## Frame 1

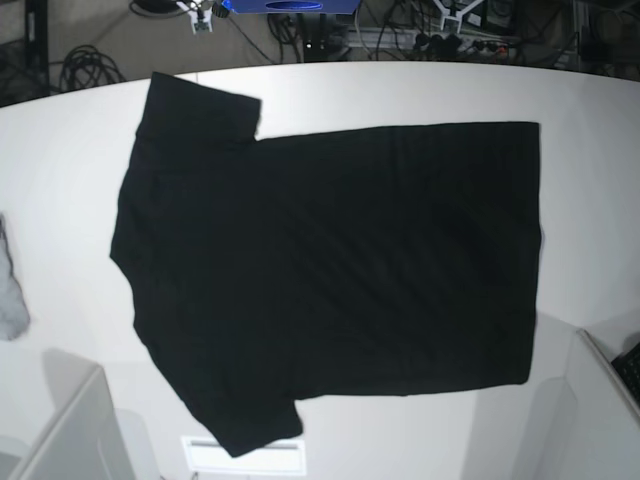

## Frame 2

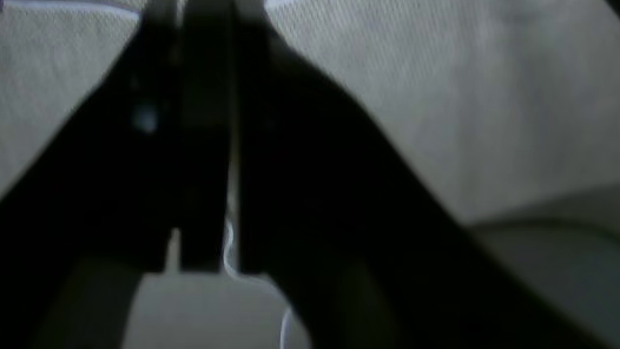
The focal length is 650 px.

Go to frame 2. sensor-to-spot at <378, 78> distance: 868 mm
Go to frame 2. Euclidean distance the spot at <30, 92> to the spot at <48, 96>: 24 mm
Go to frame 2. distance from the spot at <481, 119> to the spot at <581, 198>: 315 mm
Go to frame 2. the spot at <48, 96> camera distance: 798 mm
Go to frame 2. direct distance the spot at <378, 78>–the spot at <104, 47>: 359 mm
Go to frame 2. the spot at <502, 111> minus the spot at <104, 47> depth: 208 mm
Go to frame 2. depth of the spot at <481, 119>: 968 mm
